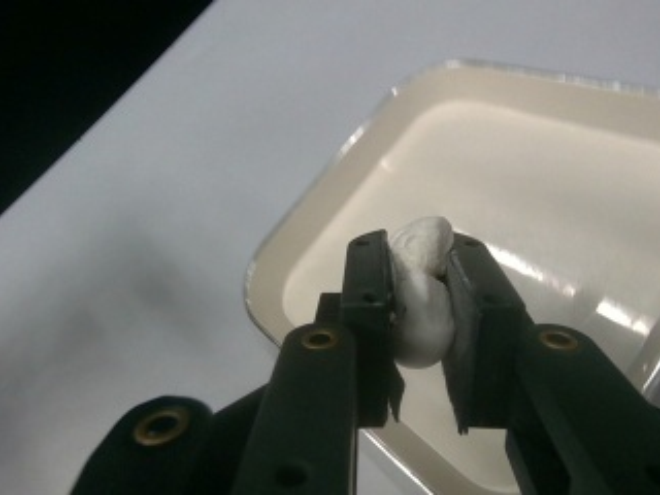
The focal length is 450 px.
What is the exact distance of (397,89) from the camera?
0.213 m

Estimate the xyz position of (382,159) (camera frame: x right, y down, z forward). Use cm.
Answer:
(2.6, -4.3, 21.8)

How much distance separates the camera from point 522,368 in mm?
66

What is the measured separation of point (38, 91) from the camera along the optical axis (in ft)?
1.642

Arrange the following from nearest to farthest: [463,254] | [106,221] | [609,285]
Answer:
[463,254], [609,285], [106,221]

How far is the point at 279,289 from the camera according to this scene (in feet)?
0.667

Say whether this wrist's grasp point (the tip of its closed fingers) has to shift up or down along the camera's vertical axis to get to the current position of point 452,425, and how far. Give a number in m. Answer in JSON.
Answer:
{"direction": "down", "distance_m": 0.050}

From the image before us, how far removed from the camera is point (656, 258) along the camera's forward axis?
0.438 feet

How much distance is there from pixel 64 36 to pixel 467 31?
442 millimetres

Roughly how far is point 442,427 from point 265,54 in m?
0.303

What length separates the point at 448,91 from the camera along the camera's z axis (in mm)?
212

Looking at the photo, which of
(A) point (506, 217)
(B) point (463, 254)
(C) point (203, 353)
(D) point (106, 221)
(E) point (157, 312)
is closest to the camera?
(B) point (463, 254)

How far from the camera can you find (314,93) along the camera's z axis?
284 mm

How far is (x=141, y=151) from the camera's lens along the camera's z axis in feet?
1.182

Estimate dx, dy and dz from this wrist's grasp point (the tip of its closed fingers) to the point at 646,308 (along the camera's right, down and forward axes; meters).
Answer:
(0.078, 0.012, 0.017)

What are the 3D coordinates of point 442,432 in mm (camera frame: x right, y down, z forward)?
(36, 59, 140)

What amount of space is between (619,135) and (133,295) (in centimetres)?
25.5

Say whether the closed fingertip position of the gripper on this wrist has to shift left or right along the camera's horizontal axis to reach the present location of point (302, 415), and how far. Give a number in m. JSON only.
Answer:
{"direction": "left", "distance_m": 0.022}

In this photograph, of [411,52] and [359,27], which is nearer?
[411,52]

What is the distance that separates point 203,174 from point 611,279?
242 mm

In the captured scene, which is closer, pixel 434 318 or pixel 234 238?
pixel 434 318

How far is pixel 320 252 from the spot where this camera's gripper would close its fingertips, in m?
0.100

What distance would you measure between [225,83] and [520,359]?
0.337 meters

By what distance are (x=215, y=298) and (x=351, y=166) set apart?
0.094 meters

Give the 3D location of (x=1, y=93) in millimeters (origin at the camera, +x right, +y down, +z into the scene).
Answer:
(-339, -160, 493)

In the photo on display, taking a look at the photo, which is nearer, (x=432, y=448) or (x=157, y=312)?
(x=432, y=448)

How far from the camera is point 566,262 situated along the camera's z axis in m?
0.148
